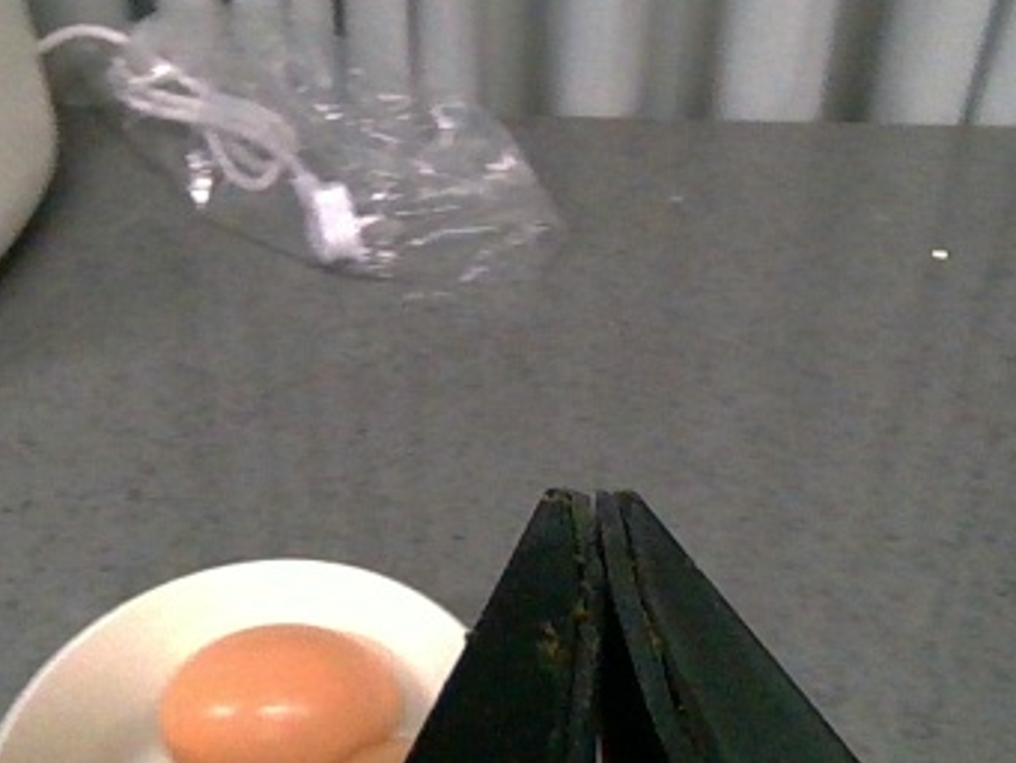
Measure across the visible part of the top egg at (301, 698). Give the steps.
Actual size: about 5.4 cm
Edge pixels: (176, 762), (386, 656)
Size in pixels = sqrt((386 - 176)^2 + (762 - 656)^2) = 235 px
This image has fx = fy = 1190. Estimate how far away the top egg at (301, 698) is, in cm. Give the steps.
Depth = focal length * actual size / size in pixels = 1190 * 5.4 / 235 = 27.3 cm
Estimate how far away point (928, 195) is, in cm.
56.1
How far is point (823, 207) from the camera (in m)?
0.55
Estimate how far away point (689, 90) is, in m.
0.66
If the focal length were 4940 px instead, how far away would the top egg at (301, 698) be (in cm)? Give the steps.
Depth = focal length * actual size / size in pixels = 4940 * 5.4 / 235 = 113.5 cm
